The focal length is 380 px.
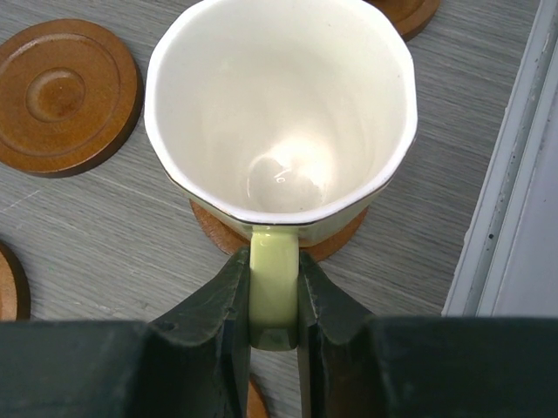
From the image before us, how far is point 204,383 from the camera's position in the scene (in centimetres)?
5.3

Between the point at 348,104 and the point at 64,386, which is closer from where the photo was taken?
the point at 64,386

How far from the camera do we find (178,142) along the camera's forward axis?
12.2 centimetres

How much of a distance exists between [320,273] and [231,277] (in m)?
0.027

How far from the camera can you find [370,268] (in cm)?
21.9

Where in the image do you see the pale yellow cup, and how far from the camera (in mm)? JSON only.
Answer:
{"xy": [282, 114], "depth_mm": 164}

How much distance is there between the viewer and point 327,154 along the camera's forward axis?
16.9 cm

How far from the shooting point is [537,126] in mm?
233

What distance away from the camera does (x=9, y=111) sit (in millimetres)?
243

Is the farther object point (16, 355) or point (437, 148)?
point (437, 148)

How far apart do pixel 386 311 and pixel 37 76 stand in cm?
26.8

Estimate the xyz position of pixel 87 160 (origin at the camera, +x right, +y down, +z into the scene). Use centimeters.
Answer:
(-11.8, -3.0, 23.2)

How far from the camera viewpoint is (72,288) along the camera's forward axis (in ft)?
0.736

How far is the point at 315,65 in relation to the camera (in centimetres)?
14.3

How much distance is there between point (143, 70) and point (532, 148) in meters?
0.255

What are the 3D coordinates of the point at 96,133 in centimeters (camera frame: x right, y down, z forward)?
(-11.4, -4.7, 23.6)

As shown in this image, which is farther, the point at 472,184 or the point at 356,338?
the point at 472,184

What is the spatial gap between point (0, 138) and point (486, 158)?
305mm

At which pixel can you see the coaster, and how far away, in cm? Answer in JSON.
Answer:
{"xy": [214, 232], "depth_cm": 21.8}
